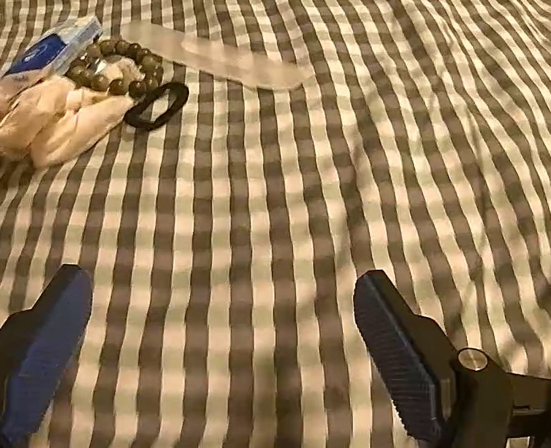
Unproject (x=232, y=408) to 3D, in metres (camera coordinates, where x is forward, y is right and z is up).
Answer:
(0.154, -0.015, -0.074)

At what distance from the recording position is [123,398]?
0.506 feet

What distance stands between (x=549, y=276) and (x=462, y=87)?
0.129m

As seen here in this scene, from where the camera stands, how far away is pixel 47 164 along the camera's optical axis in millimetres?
218

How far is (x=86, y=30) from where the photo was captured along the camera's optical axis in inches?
10.24

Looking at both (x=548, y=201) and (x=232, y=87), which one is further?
(x=232, y=87)

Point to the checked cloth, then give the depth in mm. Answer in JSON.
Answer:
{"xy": [360, 127], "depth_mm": 224}

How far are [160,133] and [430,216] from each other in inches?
6.02

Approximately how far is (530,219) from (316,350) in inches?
4.92

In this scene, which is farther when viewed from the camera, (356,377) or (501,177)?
(501,177)

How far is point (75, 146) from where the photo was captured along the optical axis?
220 mm

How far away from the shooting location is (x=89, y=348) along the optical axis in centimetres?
16.5

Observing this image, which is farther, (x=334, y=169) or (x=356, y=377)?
(x=334, y=169)

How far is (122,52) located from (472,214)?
258 millimetres

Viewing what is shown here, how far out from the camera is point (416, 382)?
8.2 cm

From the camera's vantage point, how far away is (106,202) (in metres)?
0.204

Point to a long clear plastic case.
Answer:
[218, 59]

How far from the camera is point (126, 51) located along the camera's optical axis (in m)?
0.274

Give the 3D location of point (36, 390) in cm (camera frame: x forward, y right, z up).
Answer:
(7.3, -4.9, -3.8)
